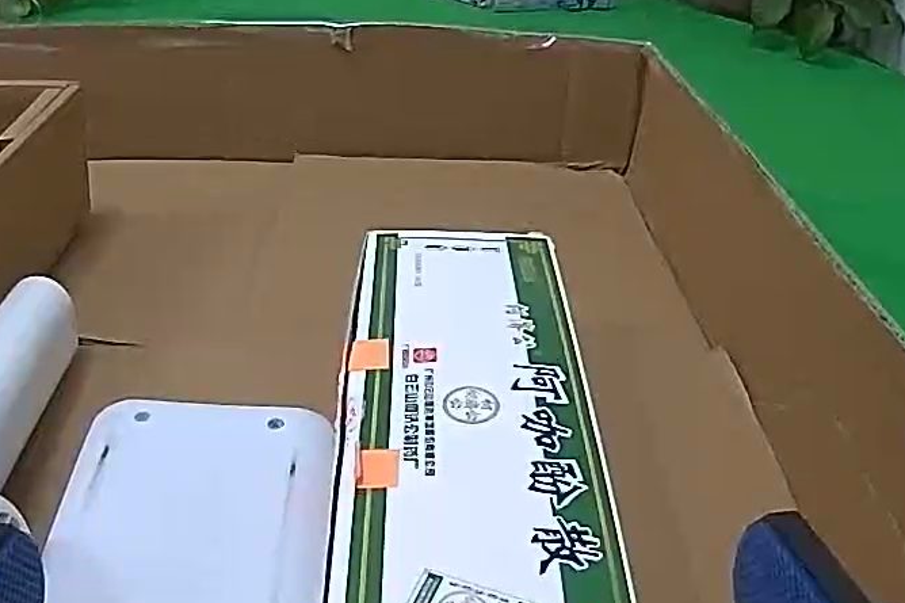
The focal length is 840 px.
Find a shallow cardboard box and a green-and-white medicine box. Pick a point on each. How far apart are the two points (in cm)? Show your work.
Shallow cardboard box: at (900, 428), depth ≈ 17.3 cm
Green-and-white medicine box: at (480, 455), depth ≈ 18.5 cm
Offset in the image plane ≈ 10.3 cm
Depth offset = 18.5 - 17.3 = 1.2 cm
Total distance = √(offset in the image plane² + depth offset²) = √(10.3² + 1.2²) = 10.4 cm
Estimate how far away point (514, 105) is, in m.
0.414
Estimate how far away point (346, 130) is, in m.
0.424
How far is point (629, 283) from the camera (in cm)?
33.2
